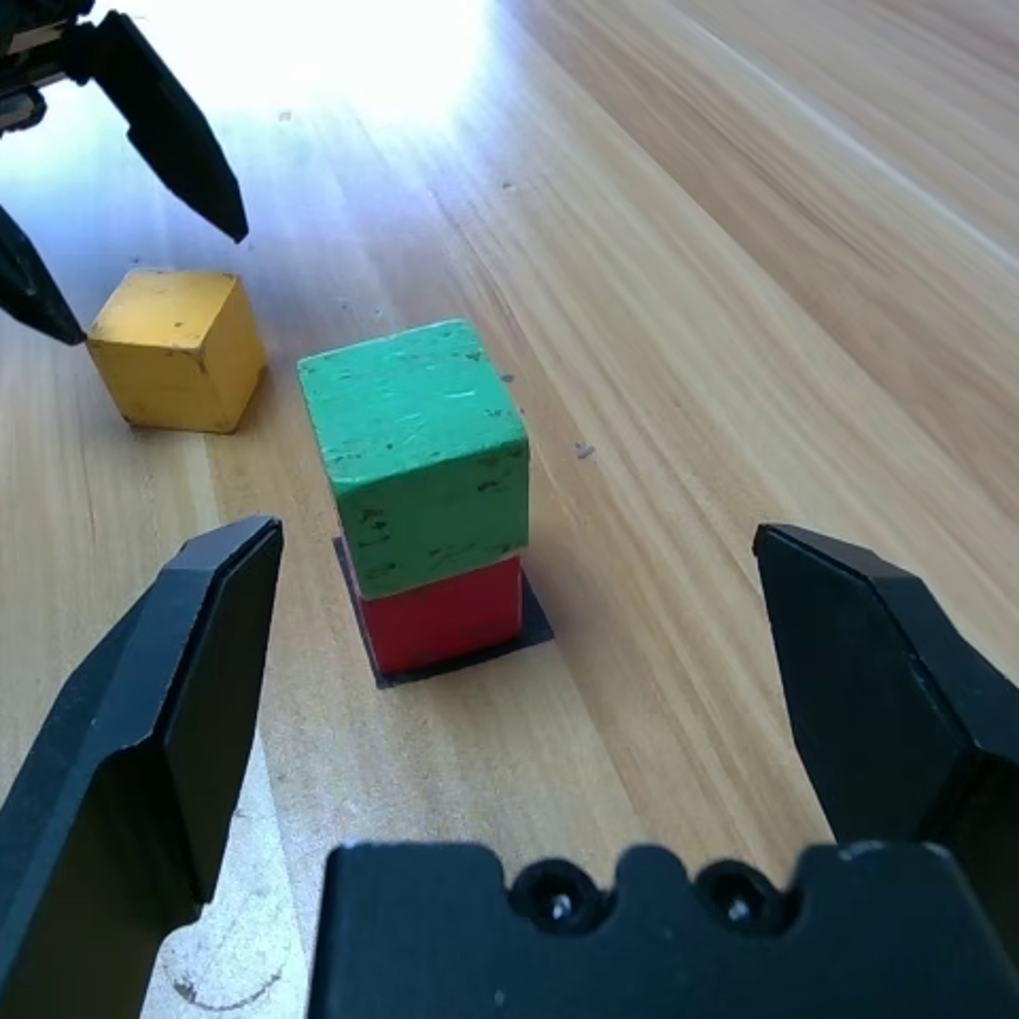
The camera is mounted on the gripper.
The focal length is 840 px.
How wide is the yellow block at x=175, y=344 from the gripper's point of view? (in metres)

About 0.058 m across.

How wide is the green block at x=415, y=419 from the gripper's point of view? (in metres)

About 0.040 m across.

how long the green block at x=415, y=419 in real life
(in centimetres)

5.5 cm or so.

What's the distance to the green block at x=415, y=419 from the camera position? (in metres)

About 0.173 m.

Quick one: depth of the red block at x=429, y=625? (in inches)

It's about 8.2 in away.

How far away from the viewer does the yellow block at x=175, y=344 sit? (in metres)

About 0.256 m.

